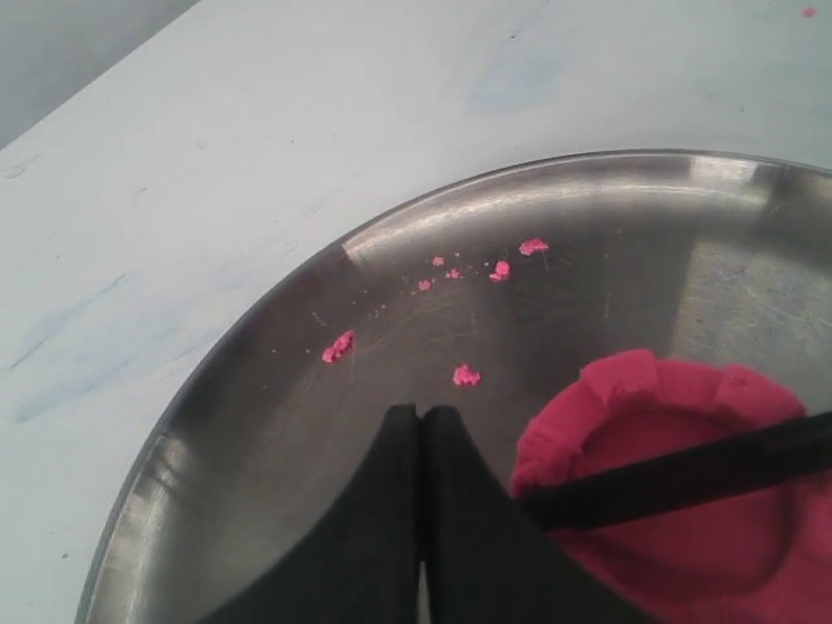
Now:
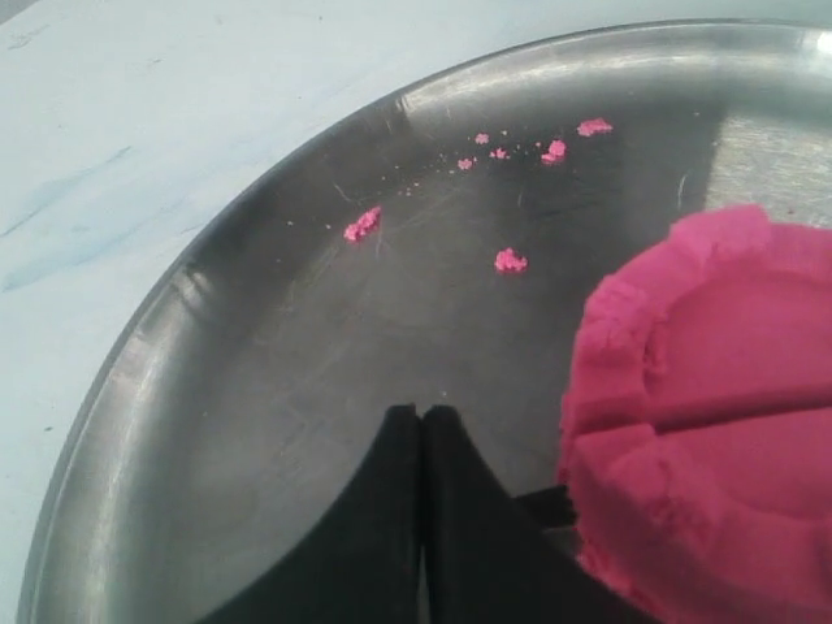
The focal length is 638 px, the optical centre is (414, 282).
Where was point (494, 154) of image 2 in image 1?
[449, 274]
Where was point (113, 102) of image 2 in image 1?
[106, 232]
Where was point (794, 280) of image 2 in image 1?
[679, 413]
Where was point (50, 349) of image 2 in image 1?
[61, 480]
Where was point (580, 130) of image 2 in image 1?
[521, 250]
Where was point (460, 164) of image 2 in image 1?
[421, 285]
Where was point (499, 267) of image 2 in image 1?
[457, 382]
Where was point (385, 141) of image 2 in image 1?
[353, 268]
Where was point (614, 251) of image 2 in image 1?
[554, 363]
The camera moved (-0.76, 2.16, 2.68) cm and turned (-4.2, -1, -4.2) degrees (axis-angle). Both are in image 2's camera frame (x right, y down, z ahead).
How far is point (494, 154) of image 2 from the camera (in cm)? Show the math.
Same point in image 1: (449, 274)
Lens distortion: small
With the camera's turn undone = (449, 274) rotated by (4.2, 1, 4.2) degrees = (463, 230)
Disparity in y = 230 - 154 = 76 px
Pixels from centre = 230 - 282 = -52 px
Depth = (focal length * move down - pixels from centre * move ahead) / disparity = (638 * 2.16 - (-52) * 2.68) / 76 = (1378.08 - (-139.36)) / 76 = 1517.44 / 76 = 20.0 cm
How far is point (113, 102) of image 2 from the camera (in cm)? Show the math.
Same point in image 1: (106, 232)
Lens distortion: small
With the camera's turn undone = (106, 232) rotated by (4.2, 1, 4.2) degrees = (123, 163)
Disparity in y = 163 - 102 = 61 px
Pixels from centre = 163 - 282 = -119 px
Depth = (focal length * move down - pixels from centre * move ahead) / disparity = (638 * 2.16 - (-119) * 2.68) / 61 = (1378.08 - (-318.92)) / 61 = 1697 / 61 = 27.8 cm
